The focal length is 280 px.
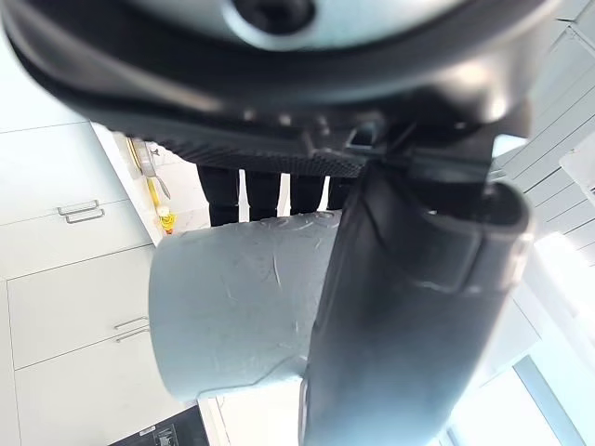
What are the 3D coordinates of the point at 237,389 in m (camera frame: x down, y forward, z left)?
(0.050, 0.090, 0.023)

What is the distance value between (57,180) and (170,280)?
122.7 centimetres

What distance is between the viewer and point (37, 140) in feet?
2.714

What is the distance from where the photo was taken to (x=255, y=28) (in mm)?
44

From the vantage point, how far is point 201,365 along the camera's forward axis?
0.090 metres

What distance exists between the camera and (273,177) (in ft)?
0.369

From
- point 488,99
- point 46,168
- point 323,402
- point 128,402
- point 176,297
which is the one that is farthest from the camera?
point 128,402

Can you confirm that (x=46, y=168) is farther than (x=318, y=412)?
Yes

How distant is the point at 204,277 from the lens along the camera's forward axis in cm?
9.5

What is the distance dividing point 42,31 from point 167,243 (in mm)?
71

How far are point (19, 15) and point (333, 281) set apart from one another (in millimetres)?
70

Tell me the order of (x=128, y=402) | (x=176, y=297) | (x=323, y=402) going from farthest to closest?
1. (x=128, y=402)
2. (x=176, y=297)
3. (x=323, y=402)

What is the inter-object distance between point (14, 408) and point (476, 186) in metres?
1.774

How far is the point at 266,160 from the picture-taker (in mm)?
83

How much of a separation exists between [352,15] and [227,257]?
0.078 metres

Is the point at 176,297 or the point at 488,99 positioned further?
the point at 176,297

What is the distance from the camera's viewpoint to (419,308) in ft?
0.174

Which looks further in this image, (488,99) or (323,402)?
(323,402)

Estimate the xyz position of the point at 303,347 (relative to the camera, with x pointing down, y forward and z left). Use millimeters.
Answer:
(36, 88, 2)

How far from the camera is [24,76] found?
67.9 cm

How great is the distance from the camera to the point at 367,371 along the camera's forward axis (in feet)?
0.203

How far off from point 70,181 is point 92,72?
4.126 ft

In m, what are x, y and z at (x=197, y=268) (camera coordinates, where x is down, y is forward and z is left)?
(0.012, 0.097, 0.039)
